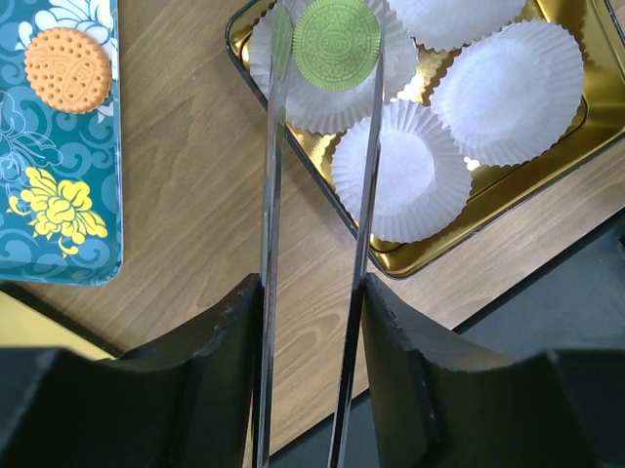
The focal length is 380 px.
[request] Range to the green cookie located at (337, 44)? Use inches. No need to be exact. Reply in plain English.
[reply] Somewhere near 7in.
[request] distance camera the orange cookie located at (68, 68)
Use inches. No need to be exact. Reply in plain English.
[reply] Maybe 9in.
[request] Depth estimate for the gold tin located at (513, 190), please. Use inches. No need to be exact. Reply in plain English.
[reply] That's 9in.
[request] Tell me if the surface at (125, 67) is beyond 4.6in from the camera.
[reply] yes
